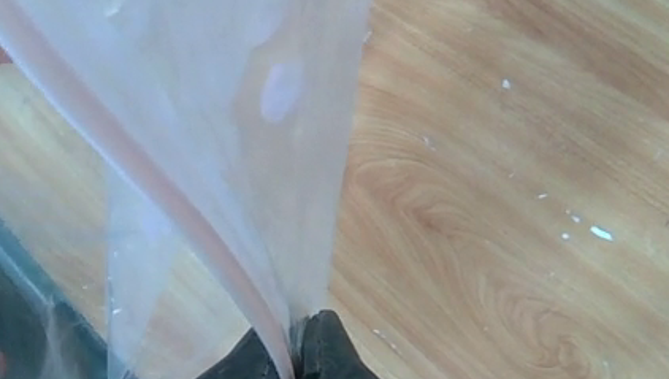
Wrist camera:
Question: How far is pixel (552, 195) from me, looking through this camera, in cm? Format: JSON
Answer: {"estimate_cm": 26.9}

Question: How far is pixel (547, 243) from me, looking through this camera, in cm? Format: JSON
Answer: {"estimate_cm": 26.9}

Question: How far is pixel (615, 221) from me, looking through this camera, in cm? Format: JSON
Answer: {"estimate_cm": 25.8}

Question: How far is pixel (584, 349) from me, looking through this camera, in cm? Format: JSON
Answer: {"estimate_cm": 26.1}

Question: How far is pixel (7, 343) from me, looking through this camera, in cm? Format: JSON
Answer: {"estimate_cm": 40.8}

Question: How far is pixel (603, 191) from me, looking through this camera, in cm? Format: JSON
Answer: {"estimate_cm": 26.0}

